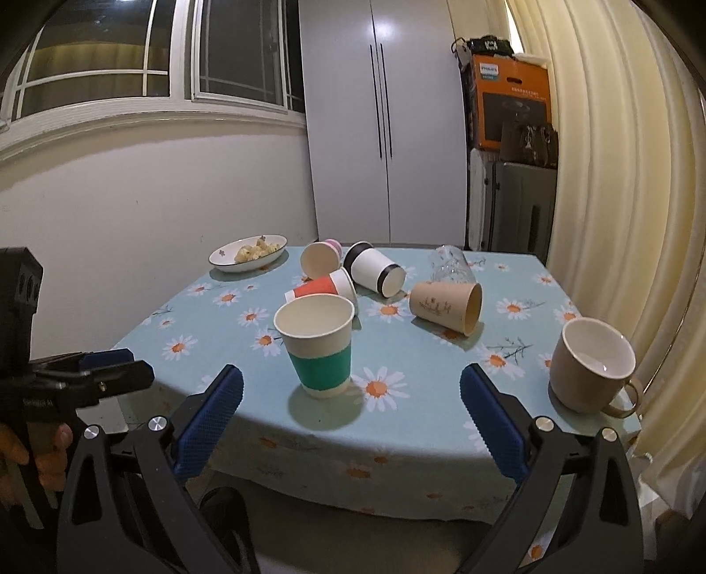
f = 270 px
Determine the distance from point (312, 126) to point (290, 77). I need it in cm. A straight line from point (312, 126) to point (290, 77) would be 39.2 centimeters long.
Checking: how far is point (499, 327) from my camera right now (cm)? Measured from the camera, point (499, 327) is 34.2 centimeters away.
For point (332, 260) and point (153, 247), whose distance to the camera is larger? Seen from the camera, of point (332, 260) and point (153, 247) the further one is point (153, 247).
